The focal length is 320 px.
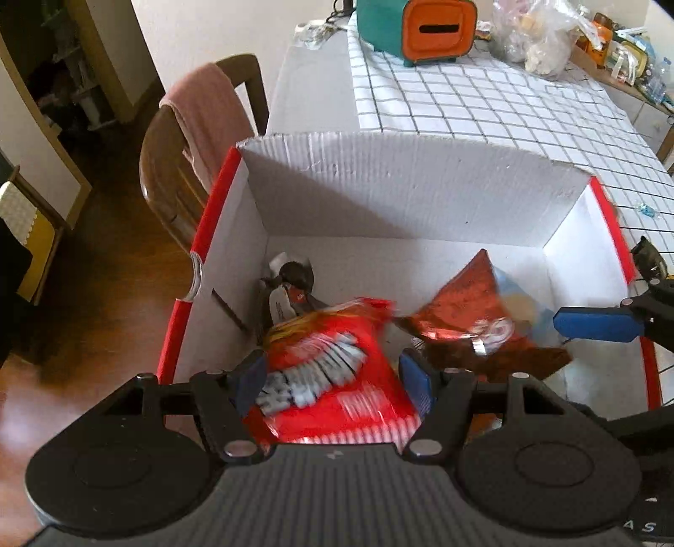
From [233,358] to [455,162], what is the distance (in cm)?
20.6

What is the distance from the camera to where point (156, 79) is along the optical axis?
2.037 m

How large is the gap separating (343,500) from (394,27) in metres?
0.569

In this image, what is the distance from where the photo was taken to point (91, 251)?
125.8 centimetres

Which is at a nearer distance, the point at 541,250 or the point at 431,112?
the point at 541,250

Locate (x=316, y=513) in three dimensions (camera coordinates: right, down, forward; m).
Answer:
(-0.003, 0.039, 0.042)

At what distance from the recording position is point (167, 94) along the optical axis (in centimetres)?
39.9

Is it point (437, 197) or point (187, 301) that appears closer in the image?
point (187, 301)

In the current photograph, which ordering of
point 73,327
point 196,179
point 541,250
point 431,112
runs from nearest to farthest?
point 541,250 < point 431,112 < point 196,179 < point 73,327

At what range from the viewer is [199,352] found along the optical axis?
0.155m

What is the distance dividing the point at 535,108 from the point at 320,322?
1.718 ft

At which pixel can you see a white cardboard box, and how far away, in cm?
(404, 193), 23.1 cm

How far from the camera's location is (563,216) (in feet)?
0.712

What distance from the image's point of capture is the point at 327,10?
24.66 inches

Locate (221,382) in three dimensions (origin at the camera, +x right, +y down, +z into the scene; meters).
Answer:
(-0.039, 0.035, 0.100)

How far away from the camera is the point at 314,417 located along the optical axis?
0.439 ft

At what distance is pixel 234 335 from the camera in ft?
0.678

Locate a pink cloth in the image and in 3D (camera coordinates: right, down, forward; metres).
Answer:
(206, 126), at (-0.221, -0.269, 0.468)

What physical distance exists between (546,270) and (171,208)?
438 millimetres

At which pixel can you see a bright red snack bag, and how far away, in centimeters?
[333, 378], 13.8 centimeters
